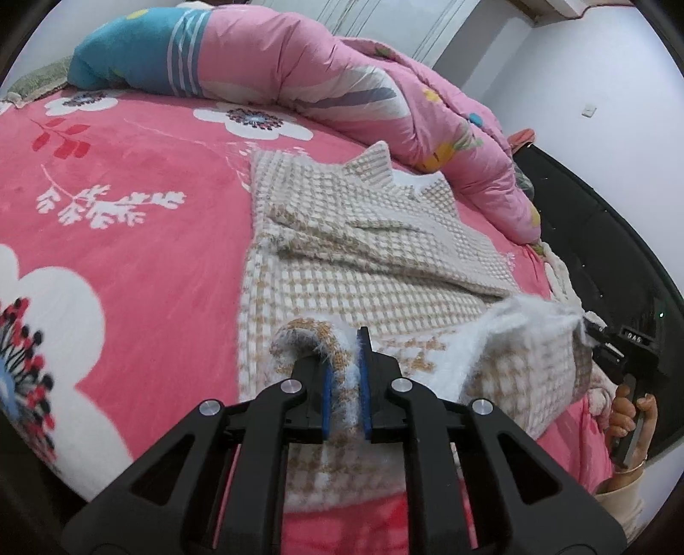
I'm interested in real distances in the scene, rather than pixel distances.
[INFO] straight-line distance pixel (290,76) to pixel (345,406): 64 centimetres
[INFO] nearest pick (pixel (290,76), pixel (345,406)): pixel (345,406)
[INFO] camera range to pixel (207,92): 44 centimetres
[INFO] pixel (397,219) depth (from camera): 30 centimetres
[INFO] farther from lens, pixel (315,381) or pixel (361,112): pixel (361,112)
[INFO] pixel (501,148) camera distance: 68 centimetres
